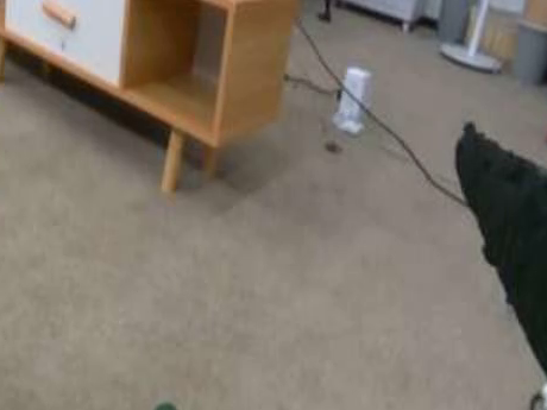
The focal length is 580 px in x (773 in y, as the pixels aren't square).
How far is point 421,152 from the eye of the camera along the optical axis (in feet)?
6.825

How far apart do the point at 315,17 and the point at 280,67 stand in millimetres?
2200

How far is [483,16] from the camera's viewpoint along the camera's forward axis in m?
3.506

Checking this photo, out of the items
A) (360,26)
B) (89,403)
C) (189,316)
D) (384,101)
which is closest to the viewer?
(89,403)

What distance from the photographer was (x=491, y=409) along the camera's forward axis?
1.101 meters

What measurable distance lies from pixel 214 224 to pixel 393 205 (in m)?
0.571

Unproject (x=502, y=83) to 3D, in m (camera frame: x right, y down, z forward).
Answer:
(1.158, -0.475, 3.192)

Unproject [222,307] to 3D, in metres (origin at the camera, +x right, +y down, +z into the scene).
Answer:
(-0.100, 0.147, 1.119)

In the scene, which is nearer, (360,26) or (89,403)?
(89,403)

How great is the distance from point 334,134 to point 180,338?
1.117 metres

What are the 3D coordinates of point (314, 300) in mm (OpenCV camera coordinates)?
(78, 145, 1224)

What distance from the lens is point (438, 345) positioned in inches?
47.72

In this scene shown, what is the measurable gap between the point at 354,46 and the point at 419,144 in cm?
115.2

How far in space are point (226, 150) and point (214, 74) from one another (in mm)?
180

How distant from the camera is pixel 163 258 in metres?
1.190

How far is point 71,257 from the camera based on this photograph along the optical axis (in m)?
1.105

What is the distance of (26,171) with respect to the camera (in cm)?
131.3

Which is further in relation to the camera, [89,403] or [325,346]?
[325,346]

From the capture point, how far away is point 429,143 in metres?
2.168

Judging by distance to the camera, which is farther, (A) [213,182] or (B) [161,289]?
(A) [213,182]

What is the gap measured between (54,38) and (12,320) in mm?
745

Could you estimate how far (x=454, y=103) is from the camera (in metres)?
2.689

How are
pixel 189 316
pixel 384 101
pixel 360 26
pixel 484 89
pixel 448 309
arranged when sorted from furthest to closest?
1. pixel 360 26
2. pixel 484 89
3. pixel 384 101
4. pixel 448 309
5. pixel 189 316
